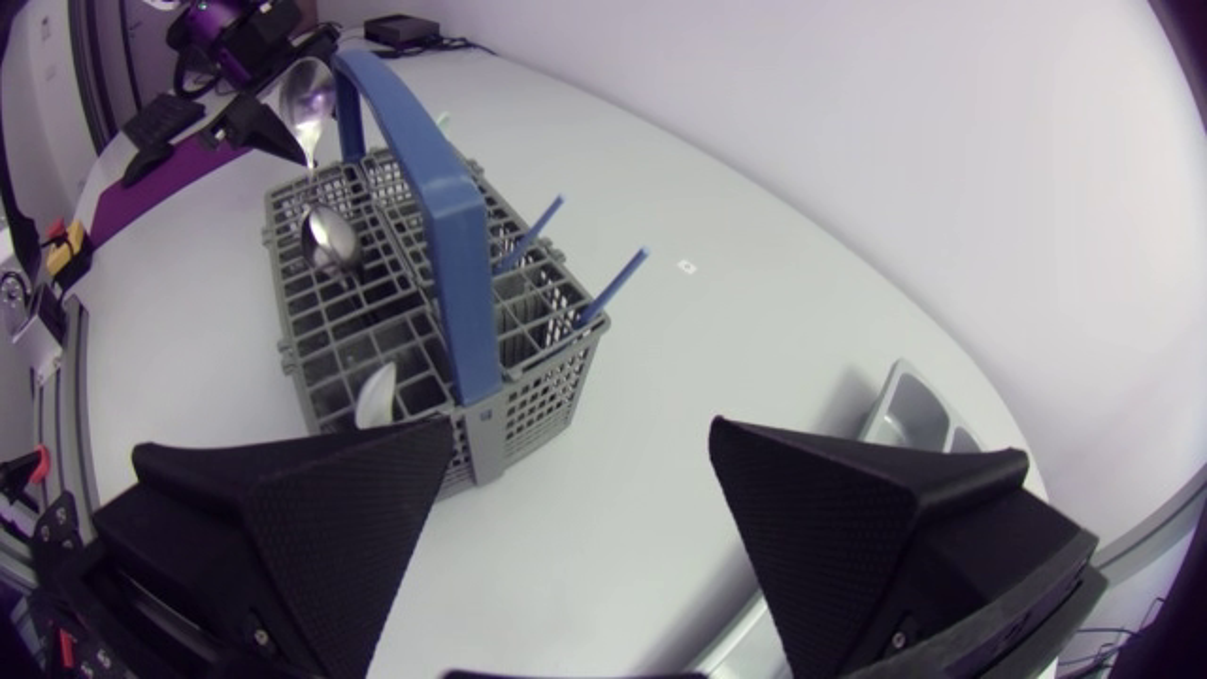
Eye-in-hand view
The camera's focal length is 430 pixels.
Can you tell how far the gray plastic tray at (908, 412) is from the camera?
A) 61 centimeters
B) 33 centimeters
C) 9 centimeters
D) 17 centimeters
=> B) 33 centimeters
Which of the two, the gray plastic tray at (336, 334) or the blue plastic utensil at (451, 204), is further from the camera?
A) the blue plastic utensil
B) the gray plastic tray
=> B) the gray plastic tray
